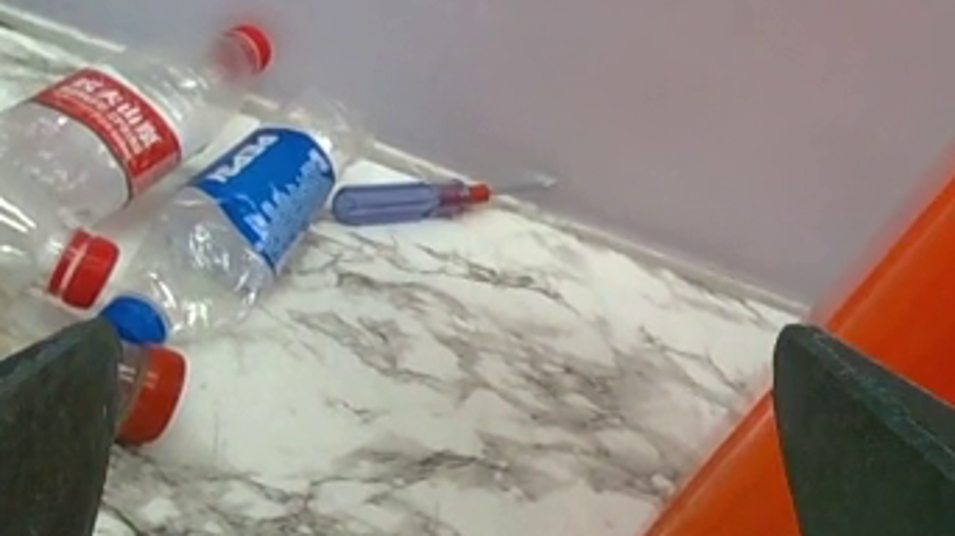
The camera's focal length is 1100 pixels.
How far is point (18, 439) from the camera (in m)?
0.12
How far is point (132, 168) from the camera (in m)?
0.54
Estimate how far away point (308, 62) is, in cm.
71.0
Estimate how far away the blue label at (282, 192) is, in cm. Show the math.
Physical size ≈ 5.4 cm
Endpoints: (240, 145), (309, 222)
Size in pixels = sqrt((309 - 240)^2 + (222 - 145)^2) = 103 px
Depth = focal length * physical size / size in pixels = 1100 * 5.4 / 103 = 57.7 cm
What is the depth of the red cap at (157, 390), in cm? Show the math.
Physical size ≈ 3.9 cm
Endpoints: (139, 442), (172, 350)
Size in pixels = sqrt((172 - 139)^2 + (442 - 350)^2) = 98 px
Depth = focal length * physical size / size in pixels = 1100 * 3.9 / 98 = 43.8 cm
